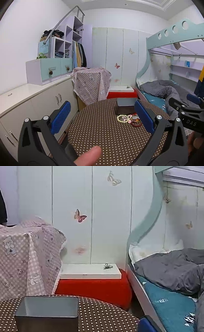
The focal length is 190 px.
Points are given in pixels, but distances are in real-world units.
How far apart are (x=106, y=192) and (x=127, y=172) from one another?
1.006 feet

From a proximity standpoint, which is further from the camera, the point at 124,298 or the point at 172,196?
the point at 172,196

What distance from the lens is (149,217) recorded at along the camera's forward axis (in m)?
1.867

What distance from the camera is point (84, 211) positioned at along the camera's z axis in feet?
5.975

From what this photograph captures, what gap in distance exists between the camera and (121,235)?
1910 millimetres

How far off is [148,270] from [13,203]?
1.401m

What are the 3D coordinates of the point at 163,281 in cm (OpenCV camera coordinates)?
(46.8, 23.3, 133.3)

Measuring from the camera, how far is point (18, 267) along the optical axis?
3.667 feet

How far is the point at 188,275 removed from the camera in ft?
3.917

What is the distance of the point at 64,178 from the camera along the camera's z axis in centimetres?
172.4

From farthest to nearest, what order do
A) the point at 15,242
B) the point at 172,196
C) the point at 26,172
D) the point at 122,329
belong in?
1. the point at 172,196
2. the point at 26,172
3. the point at 15,242
4. the point at 122,329

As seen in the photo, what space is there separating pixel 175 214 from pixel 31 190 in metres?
1.528

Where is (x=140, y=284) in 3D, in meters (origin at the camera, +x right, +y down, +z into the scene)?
(0.317, 0.274, 1.472)

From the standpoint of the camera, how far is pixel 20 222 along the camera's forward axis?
5.602 feet

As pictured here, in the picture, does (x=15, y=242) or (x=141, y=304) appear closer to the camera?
(x=15, y=242)

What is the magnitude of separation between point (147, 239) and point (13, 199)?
141.7 cm

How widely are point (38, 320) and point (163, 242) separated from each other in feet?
5.886

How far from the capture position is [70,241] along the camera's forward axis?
187.4 cm

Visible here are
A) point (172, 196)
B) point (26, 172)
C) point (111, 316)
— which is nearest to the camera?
point (111, 316)

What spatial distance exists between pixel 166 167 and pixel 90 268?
119.4 centimetres

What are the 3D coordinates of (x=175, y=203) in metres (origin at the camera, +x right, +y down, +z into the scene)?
(0.814, -0.493, 1.872)

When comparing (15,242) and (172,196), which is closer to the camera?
(15,242)

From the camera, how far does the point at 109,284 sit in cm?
163.1
